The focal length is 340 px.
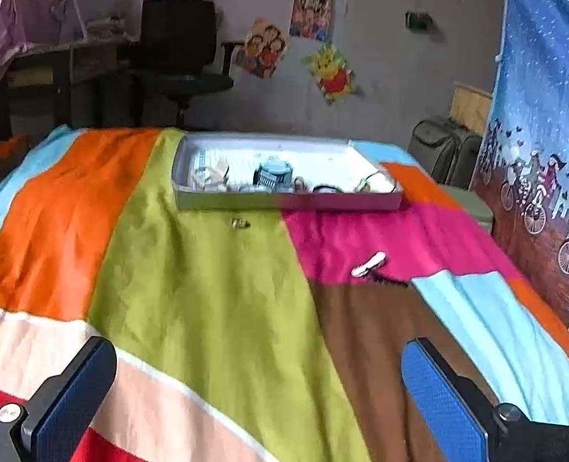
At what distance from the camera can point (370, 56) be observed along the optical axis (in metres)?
2.124

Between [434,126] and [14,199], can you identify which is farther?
[434,126]

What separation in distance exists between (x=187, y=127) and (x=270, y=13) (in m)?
0.982

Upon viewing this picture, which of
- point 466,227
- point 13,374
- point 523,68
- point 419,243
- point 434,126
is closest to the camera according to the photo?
point 13,374

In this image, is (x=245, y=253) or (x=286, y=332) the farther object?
(x=245, y=253)

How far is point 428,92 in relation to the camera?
7.521 feet

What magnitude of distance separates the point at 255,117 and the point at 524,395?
2273mm

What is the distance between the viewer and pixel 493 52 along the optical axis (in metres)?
2.138

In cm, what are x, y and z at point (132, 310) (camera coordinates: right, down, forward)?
(-13.6, 7.1, 27.8)

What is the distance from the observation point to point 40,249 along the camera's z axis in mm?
325

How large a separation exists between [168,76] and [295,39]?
3.047ft

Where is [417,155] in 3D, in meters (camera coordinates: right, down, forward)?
(0.642, -0.364, 1.530)

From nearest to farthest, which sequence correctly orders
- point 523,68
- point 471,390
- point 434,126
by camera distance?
1. point 471,390
2. point 523,68
3. point 434,126

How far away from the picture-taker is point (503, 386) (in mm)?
265

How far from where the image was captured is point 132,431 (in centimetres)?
19.2

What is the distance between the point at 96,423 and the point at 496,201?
1.357 meters

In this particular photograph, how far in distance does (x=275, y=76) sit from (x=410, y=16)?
108.3cm

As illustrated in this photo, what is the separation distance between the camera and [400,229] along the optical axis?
0.506 metres

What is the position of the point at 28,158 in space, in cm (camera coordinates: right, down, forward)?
(-55.1, -16.5, 57.7)

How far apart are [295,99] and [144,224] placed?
207.6 centimetres

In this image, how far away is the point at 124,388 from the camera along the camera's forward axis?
219 millimetres

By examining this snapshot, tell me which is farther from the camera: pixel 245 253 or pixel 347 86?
pixel 347 86

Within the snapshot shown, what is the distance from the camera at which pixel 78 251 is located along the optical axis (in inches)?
12.74
